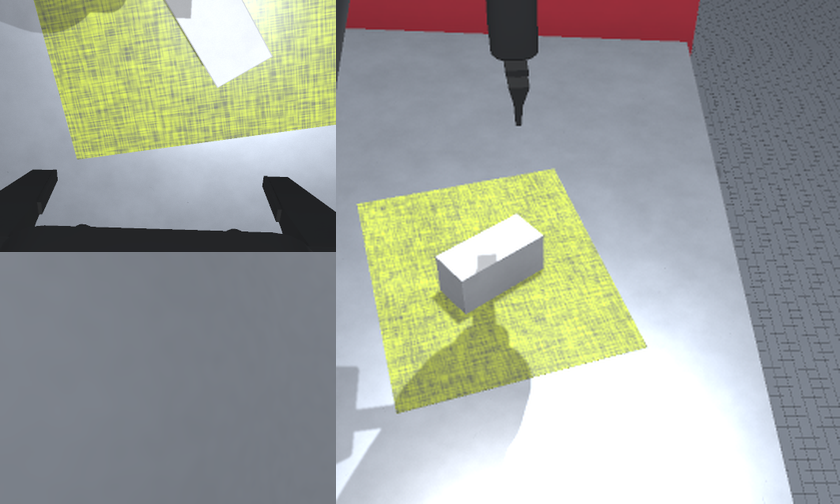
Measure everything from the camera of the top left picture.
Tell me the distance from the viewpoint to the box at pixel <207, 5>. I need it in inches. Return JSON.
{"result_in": 13}
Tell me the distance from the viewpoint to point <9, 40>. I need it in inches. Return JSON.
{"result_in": 15}
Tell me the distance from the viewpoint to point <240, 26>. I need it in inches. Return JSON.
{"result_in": 13}
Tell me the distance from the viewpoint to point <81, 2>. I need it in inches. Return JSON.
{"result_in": 15}
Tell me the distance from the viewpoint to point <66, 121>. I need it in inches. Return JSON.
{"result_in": 16}
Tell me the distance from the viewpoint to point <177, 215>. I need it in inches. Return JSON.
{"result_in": 18}
